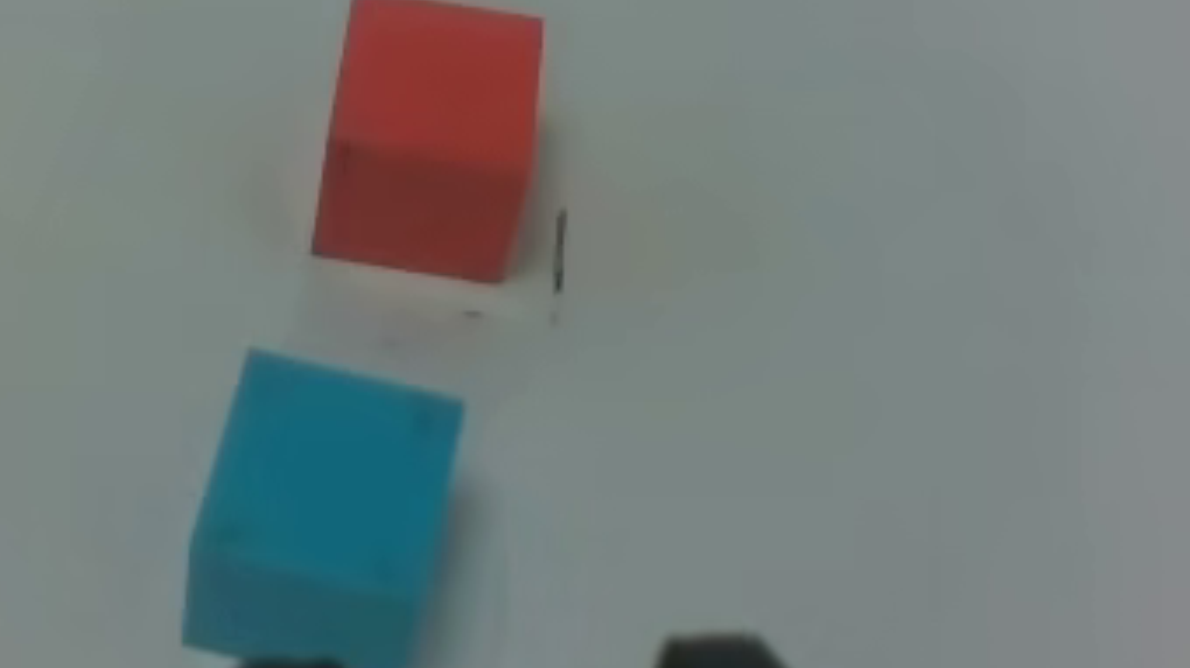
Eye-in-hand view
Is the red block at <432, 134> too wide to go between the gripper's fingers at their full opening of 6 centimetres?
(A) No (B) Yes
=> A
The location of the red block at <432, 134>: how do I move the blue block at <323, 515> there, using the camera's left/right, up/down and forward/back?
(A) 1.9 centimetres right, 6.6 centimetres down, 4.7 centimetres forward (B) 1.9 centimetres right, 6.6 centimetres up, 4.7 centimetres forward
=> B
